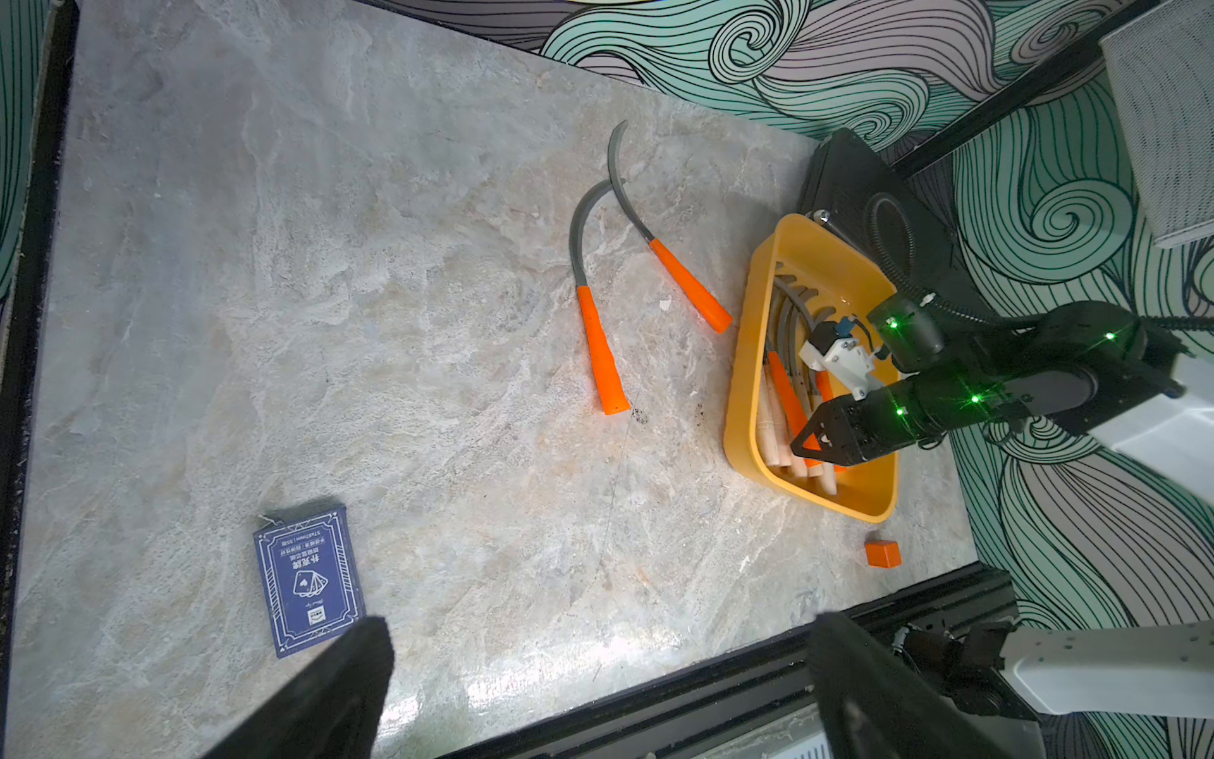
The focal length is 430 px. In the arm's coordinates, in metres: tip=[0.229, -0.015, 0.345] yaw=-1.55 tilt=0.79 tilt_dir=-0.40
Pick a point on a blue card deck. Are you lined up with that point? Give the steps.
Blue card deck: at (309, 575)
Going straight down, the gripper lands at: (461, 530)
Error right in the image ≈ -0.115 m
Error up in the image ≈ -0.028 m
Image right, in the arm's axes = (cos(yaw), sin(yaw)) = (cos(-1.55), sin(-1.55)) = (0.021, -1.000)
Image up, in the arm's axes = (-sin(yaw), cos(yaw)) = (1.000, 0.021)
Move = error right · image right + error up · image up = -0.115 · (0.021, -1.000) + (-0.028) · (1.000, 0.021) = (-0.030, 0.114) m
New position = tip + move = (0.229, -0.015) + (-0.030, 0.114) = (0.199, 0.099) m
Distance to move = √((-0.030)² + 0.114²) = 0.118 m
Lined up (within 0.02 m)? 0.118 ≥ 0.02, so no
